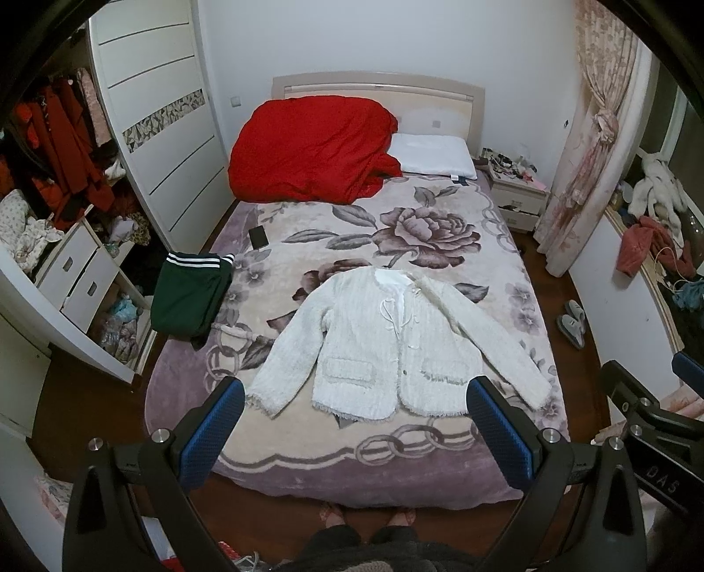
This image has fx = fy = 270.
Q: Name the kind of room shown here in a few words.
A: A bedroom
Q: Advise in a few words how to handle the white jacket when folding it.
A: Gently, without snagging the frayed trim
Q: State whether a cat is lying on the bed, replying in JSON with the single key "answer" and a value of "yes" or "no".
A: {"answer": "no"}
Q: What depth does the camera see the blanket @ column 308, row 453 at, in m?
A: 0.617 m
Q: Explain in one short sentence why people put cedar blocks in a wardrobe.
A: Cedar blocks help keep moths away from clothes.
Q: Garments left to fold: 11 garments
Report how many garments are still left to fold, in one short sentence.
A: There are 11 garments left to fold.
